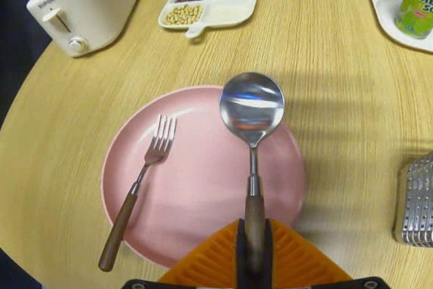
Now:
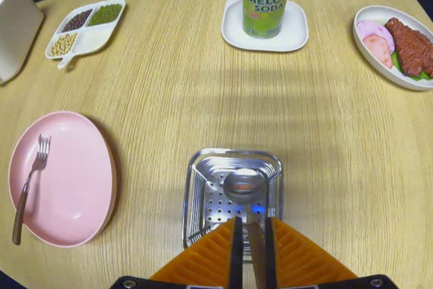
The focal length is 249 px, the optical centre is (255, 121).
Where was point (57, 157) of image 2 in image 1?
[186, 145]
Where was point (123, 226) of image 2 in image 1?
hidden
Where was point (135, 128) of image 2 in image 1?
[309, 115]
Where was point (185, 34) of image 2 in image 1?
[340, 22]
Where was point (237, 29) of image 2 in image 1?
[391, 25]
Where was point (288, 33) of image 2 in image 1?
out of view
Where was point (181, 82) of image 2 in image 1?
[354, 70]
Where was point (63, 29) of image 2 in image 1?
[177, 0]
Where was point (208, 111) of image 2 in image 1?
[389, 104]
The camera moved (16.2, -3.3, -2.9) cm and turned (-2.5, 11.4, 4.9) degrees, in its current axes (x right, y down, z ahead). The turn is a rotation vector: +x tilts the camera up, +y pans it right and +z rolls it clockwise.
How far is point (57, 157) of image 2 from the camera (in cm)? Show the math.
Same point in image 1: (186, 145)
Lens distortion: too large to triangulate
Depth by eye: about 26.9 cm
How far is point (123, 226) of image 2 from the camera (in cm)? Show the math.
Same point in image 1: hidden, so can't triangulate
Depth by eye: about 25.0 cm
